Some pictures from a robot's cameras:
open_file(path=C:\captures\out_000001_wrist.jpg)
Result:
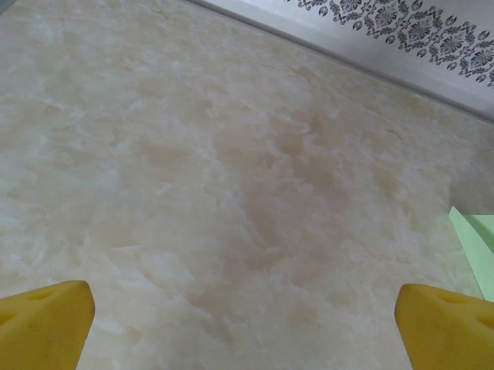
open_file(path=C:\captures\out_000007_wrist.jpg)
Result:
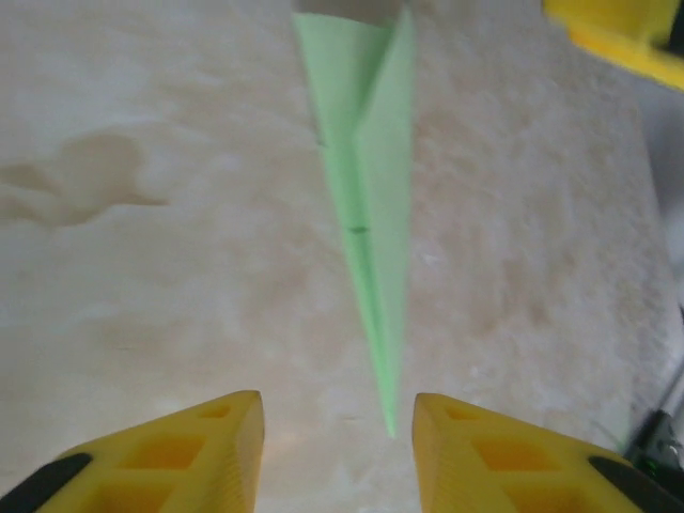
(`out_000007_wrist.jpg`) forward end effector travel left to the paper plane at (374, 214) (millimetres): 125
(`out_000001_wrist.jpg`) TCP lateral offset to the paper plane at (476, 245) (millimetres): right: 265
